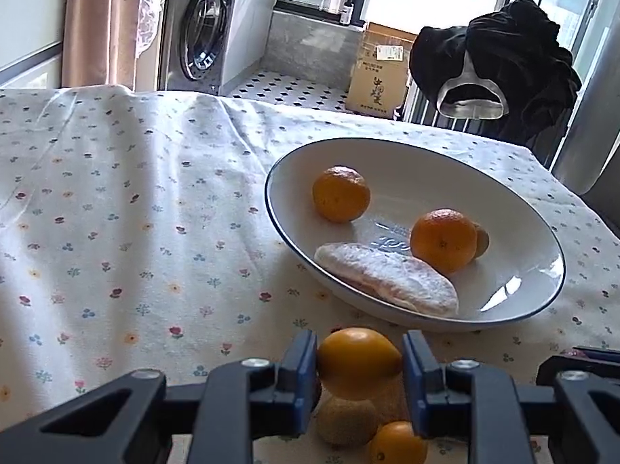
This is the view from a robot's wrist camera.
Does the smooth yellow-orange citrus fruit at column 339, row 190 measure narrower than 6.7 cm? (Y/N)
Y
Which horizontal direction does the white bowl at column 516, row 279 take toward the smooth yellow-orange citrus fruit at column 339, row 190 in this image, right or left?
left
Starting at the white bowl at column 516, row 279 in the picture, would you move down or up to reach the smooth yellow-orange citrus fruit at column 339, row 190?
up
